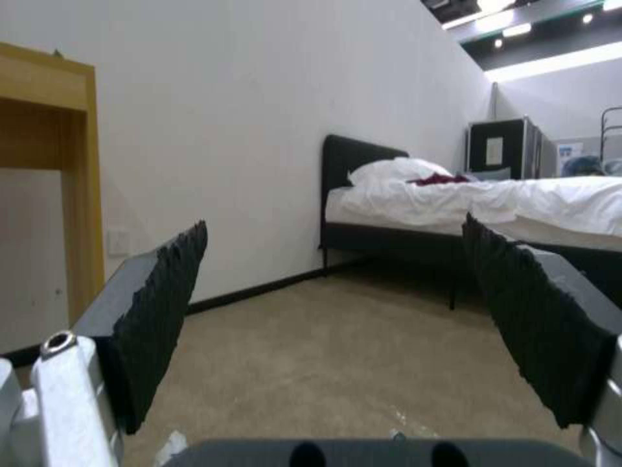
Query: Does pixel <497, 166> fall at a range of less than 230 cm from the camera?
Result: No.
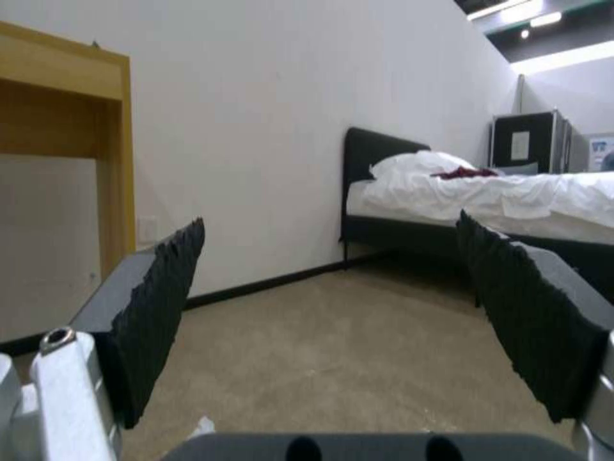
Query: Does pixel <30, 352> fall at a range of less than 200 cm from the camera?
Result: Yes.
